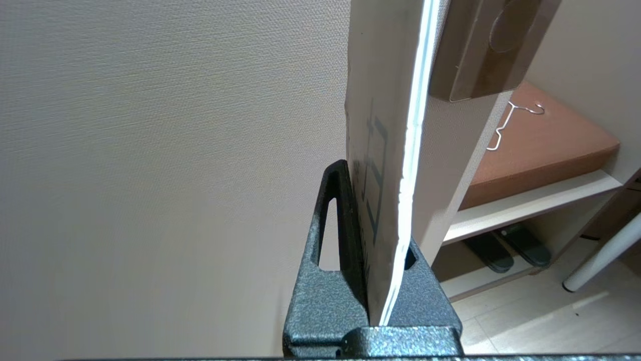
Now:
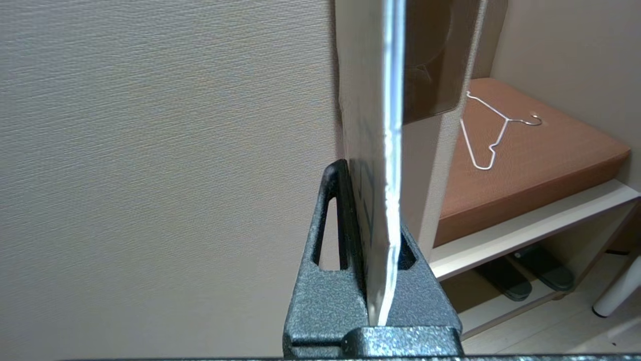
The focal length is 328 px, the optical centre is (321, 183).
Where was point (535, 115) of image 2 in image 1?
[539, 105]
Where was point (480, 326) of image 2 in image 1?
[464, 293]
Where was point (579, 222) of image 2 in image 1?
[566, 204]
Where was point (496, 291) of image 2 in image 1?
[481, 263]
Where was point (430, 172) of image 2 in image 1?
[473, 142]
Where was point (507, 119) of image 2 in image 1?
[513, 106]
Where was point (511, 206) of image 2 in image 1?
[510, 185]
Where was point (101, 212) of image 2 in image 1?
[237, 147]
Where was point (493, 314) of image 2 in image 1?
[477, 282]
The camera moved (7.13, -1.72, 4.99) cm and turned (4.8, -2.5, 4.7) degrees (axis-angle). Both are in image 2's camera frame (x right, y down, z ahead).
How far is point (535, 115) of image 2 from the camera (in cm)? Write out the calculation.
In image 1: (539, 105)
Lens distortion: small
Corrected for the turn = (539, 105) rotated by (-4.8, 2.5, -4.7) degrees = (550, 113)
Shift in x = 550 - 535 = 15 px
Pixels from centre = 550 - 321 = 229 px
Depth = (focal length × move right - pixels from centre × move ahead) / shift = (328 × 7.13 - 229 × 4.99) / 15 = (2338.64 - 1142.71) / 15 = 1195.93 / 15 = 79.7 cm
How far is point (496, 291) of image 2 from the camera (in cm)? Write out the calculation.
In image 1: (481, 263)
Lens distortion: small
Corrected for the turn = (481, 263) rotated by (-4.8, 2.5, -4.7) degrees = (511, 280)
Shift in x = 511 - 496 = 15 px
Pixels from centre = 511 - 321 = 190 px
Depth = (focal length × move right - pixels from centre × move ahead) / shift = (328 × 7.13 - 190 × 4.99) / 15 = (2338.64 - 948.1) / 15 = 1390.54 / 15 = 92.7 cm
